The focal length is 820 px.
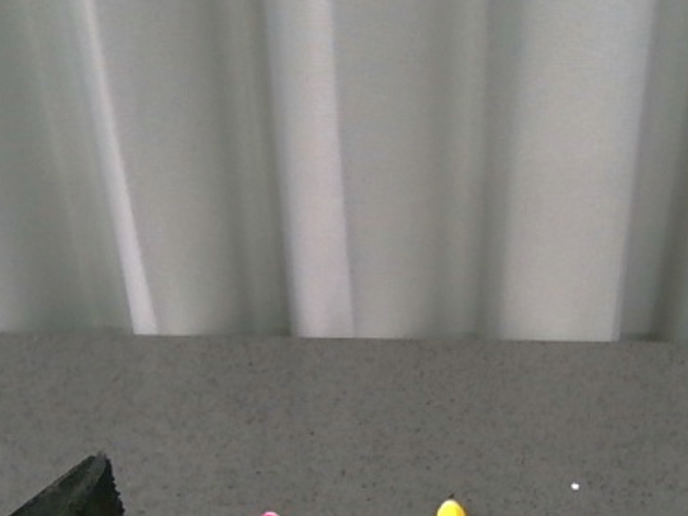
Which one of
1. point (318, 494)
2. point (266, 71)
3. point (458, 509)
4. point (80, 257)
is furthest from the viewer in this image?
point (80, 257)

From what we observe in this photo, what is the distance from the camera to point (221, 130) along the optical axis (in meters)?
0.601

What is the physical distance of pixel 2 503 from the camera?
18.95 inches

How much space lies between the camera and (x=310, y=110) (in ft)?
1.803

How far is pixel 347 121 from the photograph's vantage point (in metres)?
0.545

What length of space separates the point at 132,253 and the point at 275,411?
168 millimetres

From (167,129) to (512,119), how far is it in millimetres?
240

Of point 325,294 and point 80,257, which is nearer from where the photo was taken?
point 325,294

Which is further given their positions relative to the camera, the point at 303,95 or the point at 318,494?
the point at 303,95

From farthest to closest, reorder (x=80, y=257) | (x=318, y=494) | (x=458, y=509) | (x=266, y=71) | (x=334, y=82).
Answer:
(x=80, y=257)
(x=266, y=71)
(x=334, y=82)
(x=318, y=494)
(x=458, y=509)

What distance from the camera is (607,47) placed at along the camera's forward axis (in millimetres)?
511

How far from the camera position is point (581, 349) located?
0.609 m

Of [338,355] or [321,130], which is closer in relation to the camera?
[321,130]

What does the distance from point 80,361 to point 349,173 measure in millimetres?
254

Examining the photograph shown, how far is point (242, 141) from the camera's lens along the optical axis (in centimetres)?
60.8

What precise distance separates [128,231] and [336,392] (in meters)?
0.195

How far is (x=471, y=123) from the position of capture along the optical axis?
58.6 cm

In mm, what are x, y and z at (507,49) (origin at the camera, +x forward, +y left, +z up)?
(544, -109, 138)

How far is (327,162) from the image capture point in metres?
0.564

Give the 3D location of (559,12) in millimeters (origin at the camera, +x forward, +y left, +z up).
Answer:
(510, -135, 154)

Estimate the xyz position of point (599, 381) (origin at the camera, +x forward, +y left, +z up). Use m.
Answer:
(0.568, -0.182, -0.088)

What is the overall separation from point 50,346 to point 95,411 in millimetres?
112

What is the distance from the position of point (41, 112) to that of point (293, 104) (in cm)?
20.3
